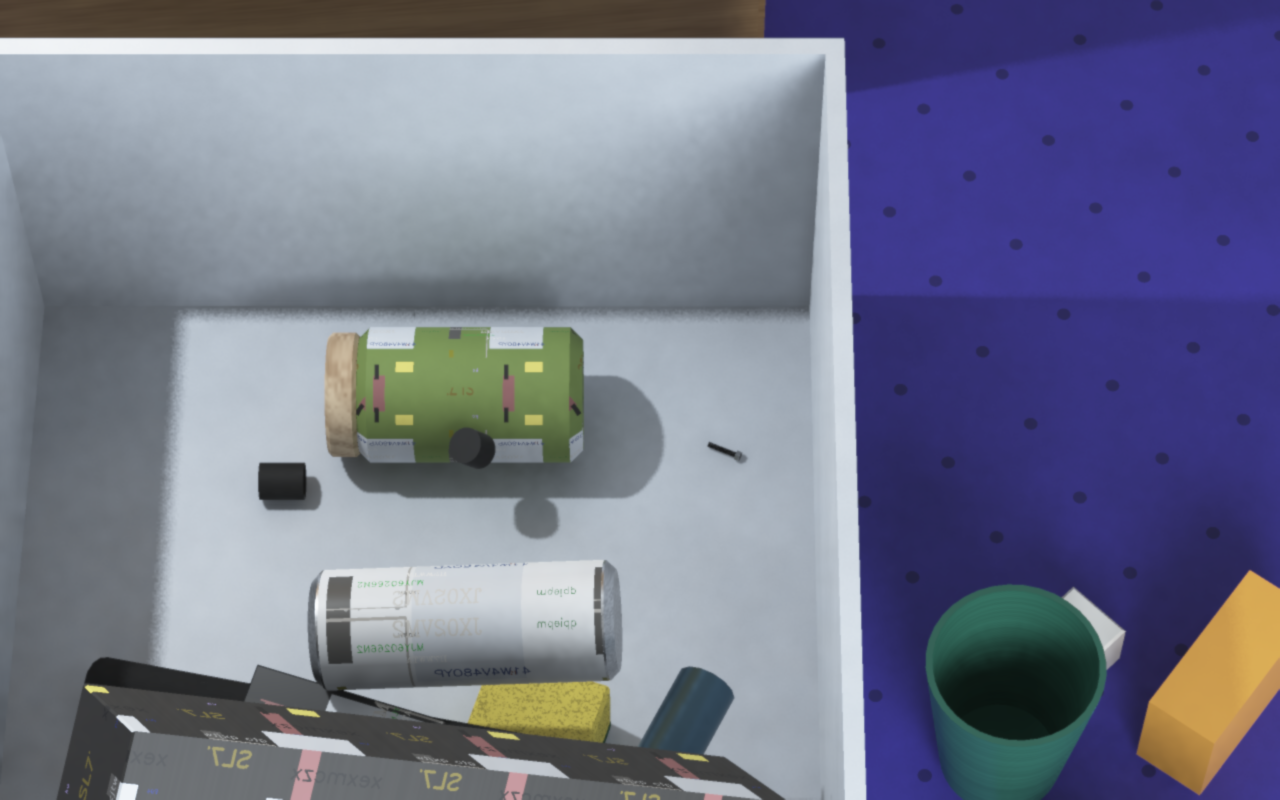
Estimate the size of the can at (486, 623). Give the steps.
True size ≈ 13.6 cm
Opposite edges: (308, 630), (621, 619)
Size in pixels = √((621 − 308)² + (630 − 619)²) = 313 px
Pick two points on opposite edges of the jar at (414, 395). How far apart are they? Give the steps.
True size ≈ 12.3 cm
Opposite edges: (324, 395), (583, 395)
Size in pixels = 583 − 324 = 259 px
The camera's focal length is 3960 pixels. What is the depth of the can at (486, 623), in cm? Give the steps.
Distance = focal length × true size / size in pixels = 3960 × 13.6 / 313 = 172.1 cm
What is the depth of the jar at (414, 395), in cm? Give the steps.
Distance = focal length × true size / size in pixels = 3960 × 12.3 / 259 = 188.1 cm
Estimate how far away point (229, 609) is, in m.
1.895
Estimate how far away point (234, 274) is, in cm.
195.6
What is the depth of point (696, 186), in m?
1.887
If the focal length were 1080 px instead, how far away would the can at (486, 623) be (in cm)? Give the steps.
Distance = focal length × true size / size in pixels = 1080 × 13.6 / 313 = 46.9 cm
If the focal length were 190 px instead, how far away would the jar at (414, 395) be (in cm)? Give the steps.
Distance = focal length × true size / size in pixels = 190 × 12.3 / 259 = 9.0 cm
